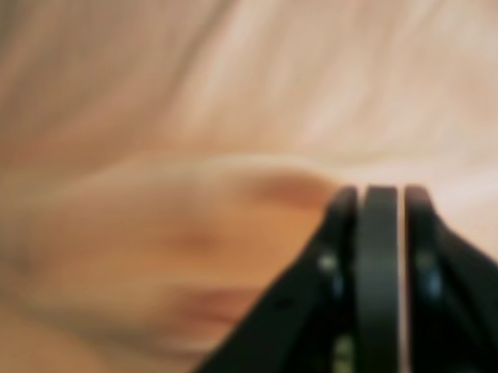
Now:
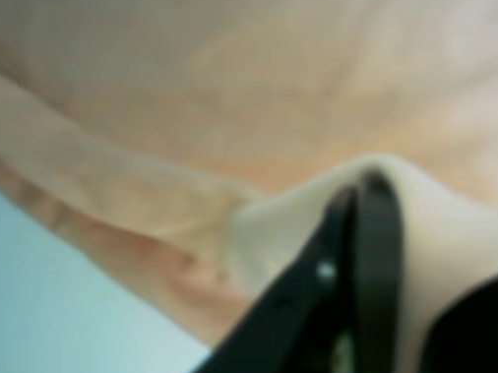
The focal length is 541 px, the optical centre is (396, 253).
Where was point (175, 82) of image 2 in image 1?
out of view
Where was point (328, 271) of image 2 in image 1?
on the gripper
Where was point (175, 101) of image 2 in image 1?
out of view
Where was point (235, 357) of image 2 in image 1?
on the gripper
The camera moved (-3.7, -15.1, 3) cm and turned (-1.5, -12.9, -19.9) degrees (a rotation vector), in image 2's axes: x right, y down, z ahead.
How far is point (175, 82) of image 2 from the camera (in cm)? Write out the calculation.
In image 1: out of view, so can't triangulate
Estimated depth: about 27.8 cm
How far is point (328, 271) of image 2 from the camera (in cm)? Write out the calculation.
In image 1: it moves with the camera, so can't triangulate
Estimated depth: about 9.2 cm
